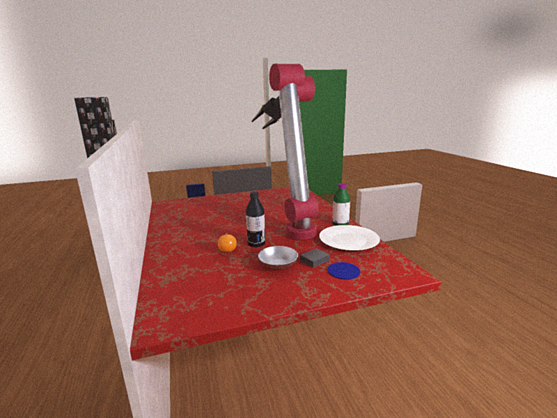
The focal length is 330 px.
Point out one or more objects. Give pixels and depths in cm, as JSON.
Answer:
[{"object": "coaster", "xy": [344, 270], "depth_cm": 98.9}, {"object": "box", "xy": [315, 258], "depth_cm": 102.7}, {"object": "bottle", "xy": [341, 206], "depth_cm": 128.2}]

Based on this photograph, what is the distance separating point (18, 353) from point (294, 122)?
1.737m

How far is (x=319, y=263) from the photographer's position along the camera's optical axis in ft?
3.371

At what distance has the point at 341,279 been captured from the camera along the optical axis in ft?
3.122

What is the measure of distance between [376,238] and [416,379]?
0.729m

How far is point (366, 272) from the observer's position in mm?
987

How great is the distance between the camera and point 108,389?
1.416m

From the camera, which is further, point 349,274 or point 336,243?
point 336,243

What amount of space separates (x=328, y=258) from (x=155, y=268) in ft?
1.781

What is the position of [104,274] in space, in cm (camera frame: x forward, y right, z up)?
(62.8, -33.2, -12.5)

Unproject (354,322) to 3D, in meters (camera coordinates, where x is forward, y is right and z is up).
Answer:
(1.784, 0.408, -0.614)

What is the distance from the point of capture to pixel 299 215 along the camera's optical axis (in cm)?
117.1

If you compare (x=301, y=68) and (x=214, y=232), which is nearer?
(x=301, y=68)

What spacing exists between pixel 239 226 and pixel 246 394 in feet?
2.308

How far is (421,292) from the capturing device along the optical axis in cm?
92.1

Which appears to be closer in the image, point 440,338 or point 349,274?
point 349,274

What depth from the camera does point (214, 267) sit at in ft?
3.387

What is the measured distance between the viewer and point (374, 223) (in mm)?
2615
